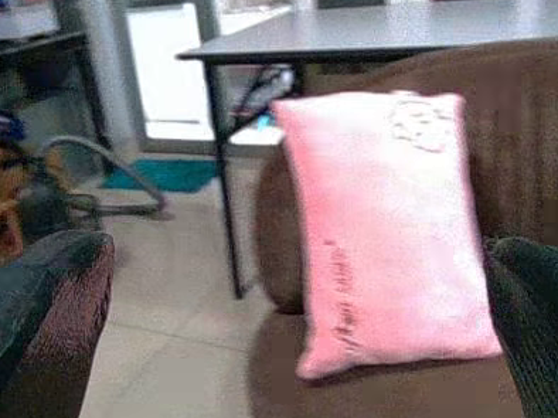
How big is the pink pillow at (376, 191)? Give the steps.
True span: about 36.8 cm
Edge pixels: (364, 92), (399, 362)
Span in the image = sqrt((399 - 364)^2 + (362 - 92)^2) = 272 px
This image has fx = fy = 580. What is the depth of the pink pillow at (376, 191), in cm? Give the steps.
Depth = focal length * true span / span in the image = 580 * 36.8 / 272 = 78.5 cm
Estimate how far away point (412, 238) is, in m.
0.73
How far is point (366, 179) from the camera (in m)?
0.76
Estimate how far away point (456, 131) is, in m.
0.80
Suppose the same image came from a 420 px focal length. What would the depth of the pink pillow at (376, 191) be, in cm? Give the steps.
Depth = focal length * true span / span in the image = 420 * 36.8 / 272 = 56.8 cm
